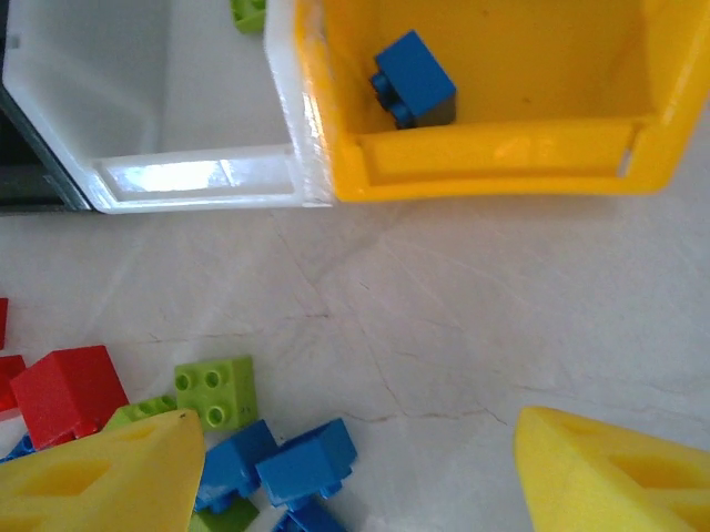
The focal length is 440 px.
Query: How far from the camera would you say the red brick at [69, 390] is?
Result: In this image, the depth of the red brick at [69, 390] is roughly 0.208 m.
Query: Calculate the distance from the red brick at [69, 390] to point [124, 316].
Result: The 3D distance between the red brick at [69, 390] and point [124, 316] comes to 0.047 m.
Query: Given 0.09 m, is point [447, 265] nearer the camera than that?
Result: No.
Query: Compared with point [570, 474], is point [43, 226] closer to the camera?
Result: No.
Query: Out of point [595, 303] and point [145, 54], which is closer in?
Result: For point [595, 303] versus point [145, 54], closer to the camera is point [595, 303].
